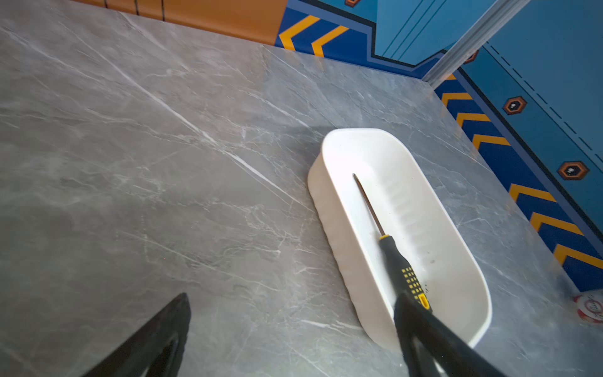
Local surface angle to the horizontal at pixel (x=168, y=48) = 0°
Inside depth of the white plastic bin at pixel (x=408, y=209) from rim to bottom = 64 mm
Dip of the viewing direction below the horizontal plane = 51°
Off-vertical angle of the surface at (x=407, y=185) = 10°
